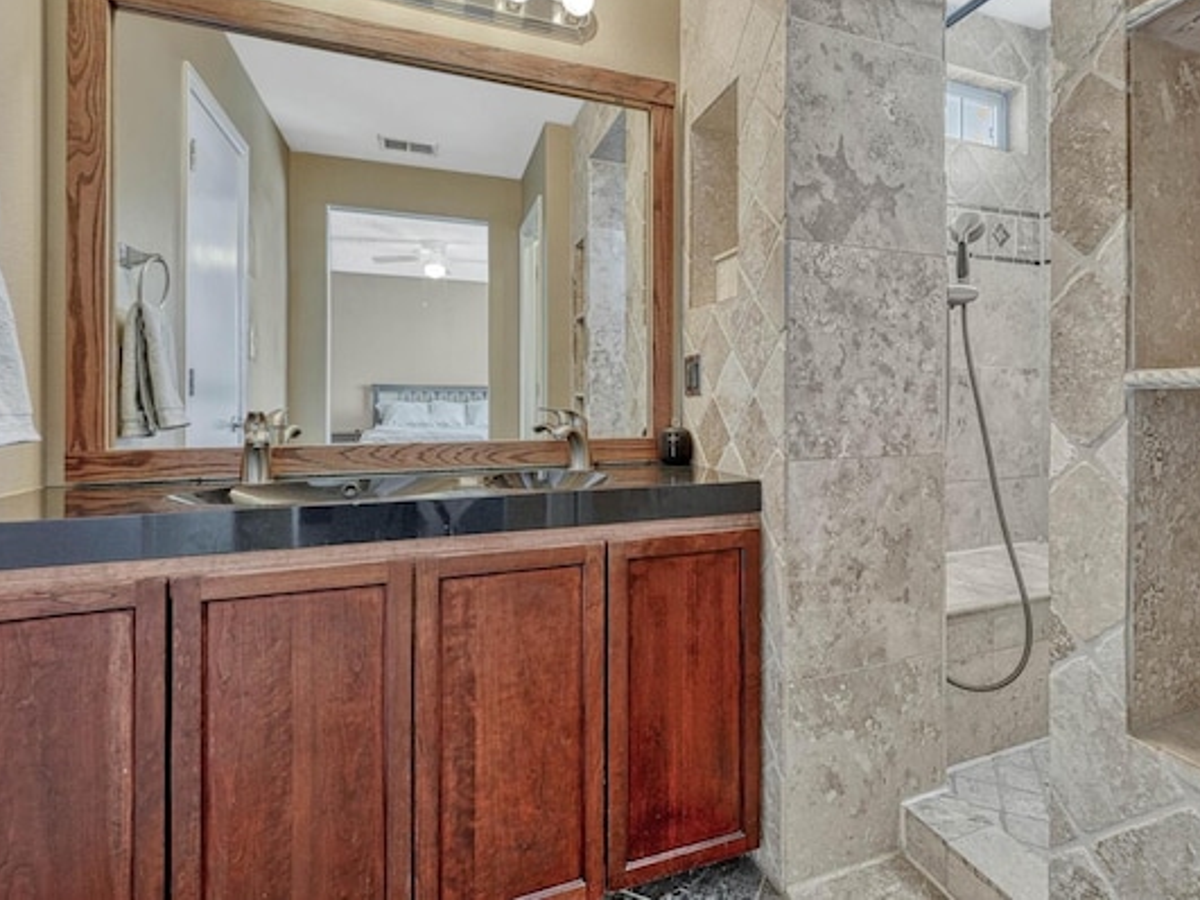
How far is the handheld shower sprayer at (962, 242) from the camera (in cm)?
226.6
